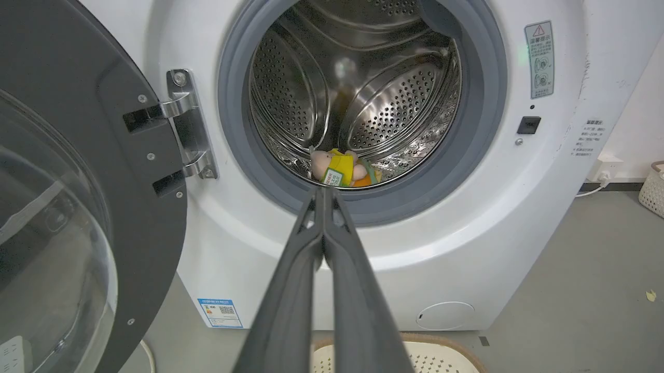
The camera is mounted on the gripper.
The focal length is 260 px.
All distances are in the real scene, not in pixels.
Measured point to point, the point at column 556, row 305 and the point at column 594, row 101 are 579 mm apart.
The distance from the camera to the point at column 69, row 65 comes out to 185 mm.
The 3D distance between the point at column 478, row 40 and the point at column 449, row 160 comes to 156 mm.
